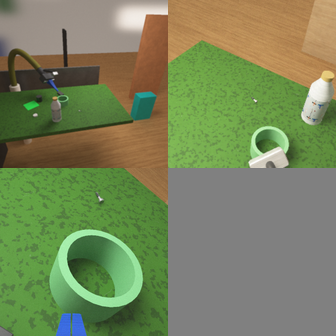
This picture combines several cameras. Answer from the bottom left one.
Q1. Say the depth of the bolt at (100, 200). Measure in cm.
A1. The bolt at (100, 200) sits about 33.7 centimetres away.

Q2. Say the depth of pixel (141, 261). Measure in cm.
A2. Pixel (141, 261) sits about 28.9 centimetres away.

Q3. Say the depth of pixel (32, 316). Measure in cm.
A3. Pixel (32, 316) sits about 19.0 centimetres away.

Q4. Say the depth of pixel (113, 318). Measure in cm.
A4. Pixel (113, 318) sits about 21.9 centimetres away.

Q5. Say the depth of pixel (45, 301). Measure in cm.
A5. Pixel (45, 301) sits about 20.4 centimetres away.

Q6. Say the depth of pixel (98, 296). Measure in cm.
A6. Pixel (98, 296) sits about 17.4 centimetres away.

